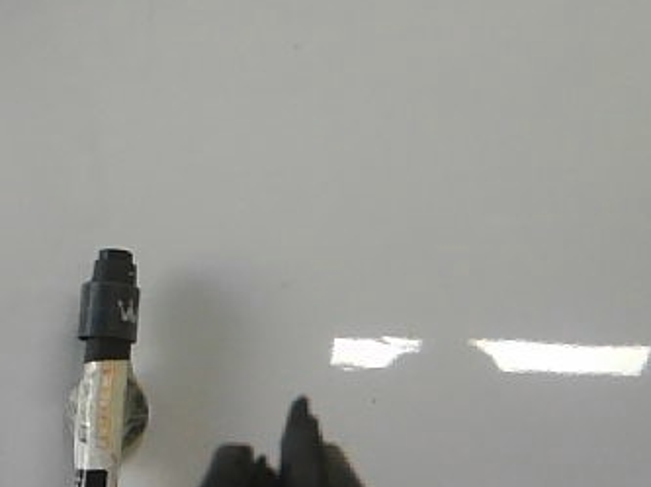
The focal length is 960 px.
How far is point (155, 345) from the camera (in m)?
0.37
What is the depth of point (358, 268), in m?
0.38
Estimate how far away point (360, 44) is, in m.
0.39
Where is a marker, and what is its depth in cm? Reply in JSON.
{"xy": [110, 294], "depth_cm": 34.7}
